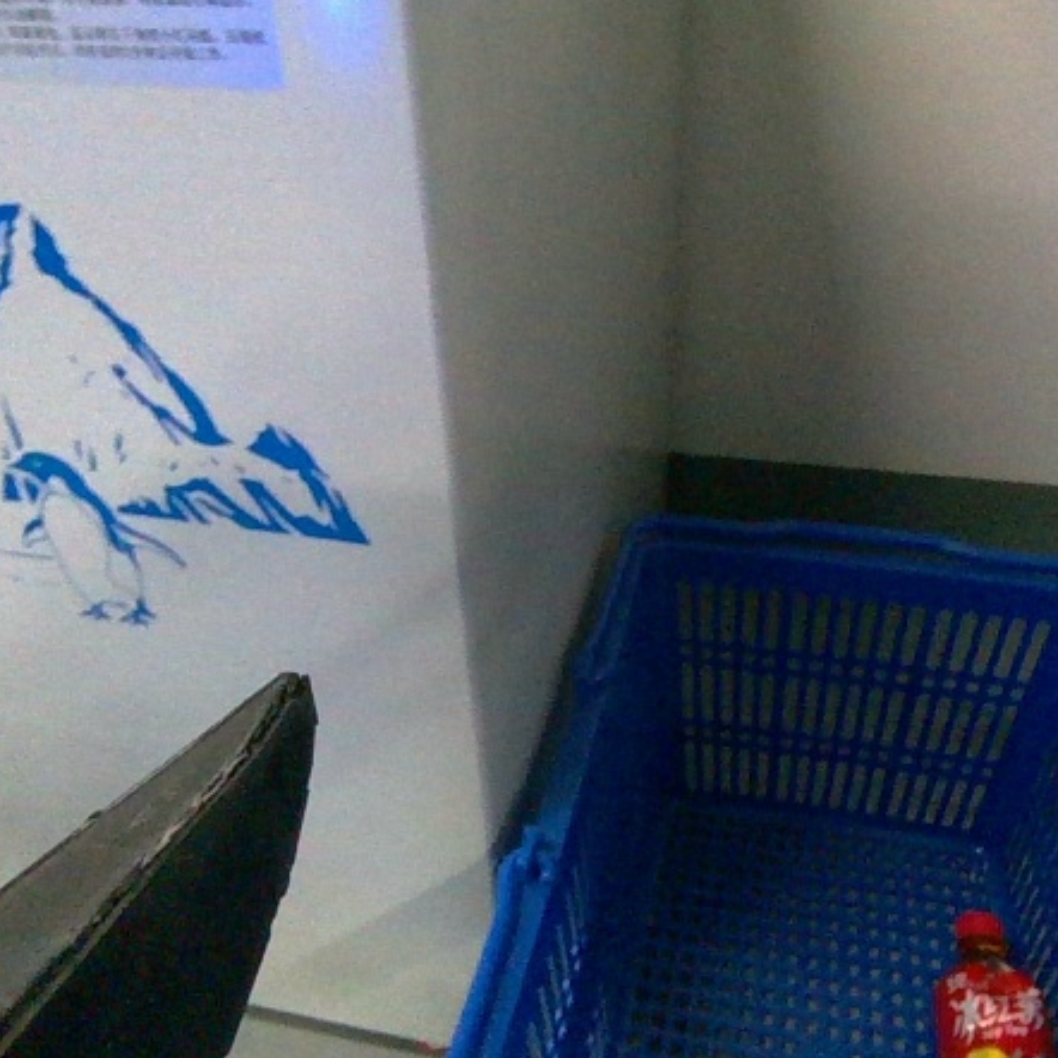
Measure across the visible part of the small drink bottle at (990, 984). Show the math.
Real size ≈ 6.0 cm
Edge pixels: (937, 984), (1035, 984)
Apparent size = 1035 - 937 = 98 px
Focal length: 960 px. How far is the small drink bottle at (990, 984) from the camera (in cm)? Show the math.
Depth = focal length · real size / apparent size = 960 · 6.0 / 98 = 58.8 cm
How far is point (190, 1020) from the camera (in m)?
0.078
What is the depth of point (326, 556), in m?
0.360
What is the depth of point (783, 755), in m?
0.742
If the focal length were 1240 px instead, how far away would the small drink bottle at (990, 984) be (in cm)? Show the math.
Depth = focal length · real size / apparent size = 1240 · 6.0 / 98 = 75.9 cm
